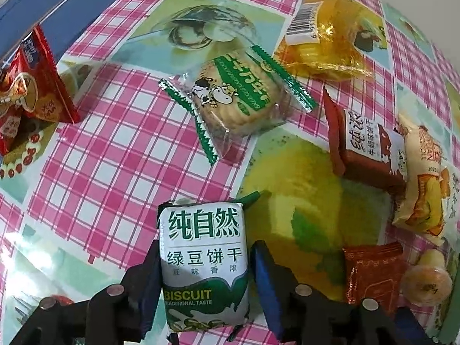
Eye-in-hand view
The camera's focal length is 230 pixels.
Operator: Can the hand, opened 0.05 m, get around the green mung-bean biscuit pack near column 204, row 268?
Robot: yes
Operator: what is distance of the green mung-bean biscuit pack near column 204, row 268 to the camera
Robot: roughly 0.099 m
